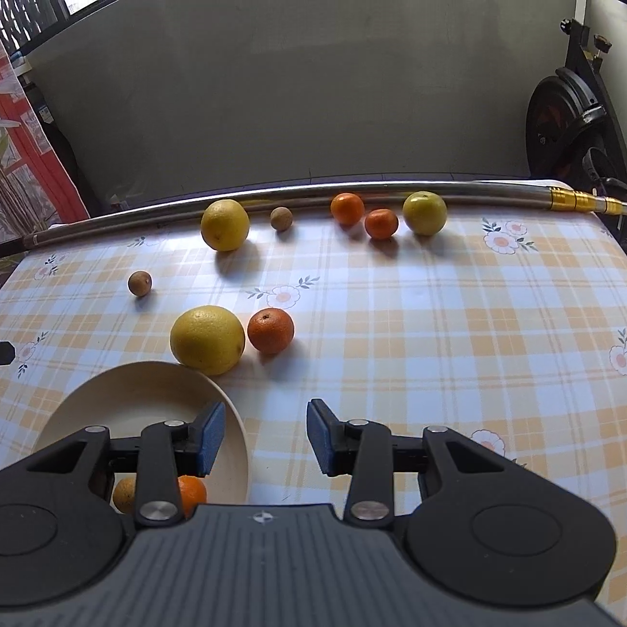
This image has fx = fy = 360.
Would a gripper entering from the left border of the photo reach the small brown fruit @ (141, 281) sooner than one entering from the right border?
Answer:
yes
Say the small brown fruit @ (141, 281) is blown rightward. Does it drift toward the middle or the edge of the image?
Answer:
the middle
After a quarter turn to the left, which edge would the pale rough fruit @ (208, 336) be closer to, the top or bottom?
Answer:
bottom
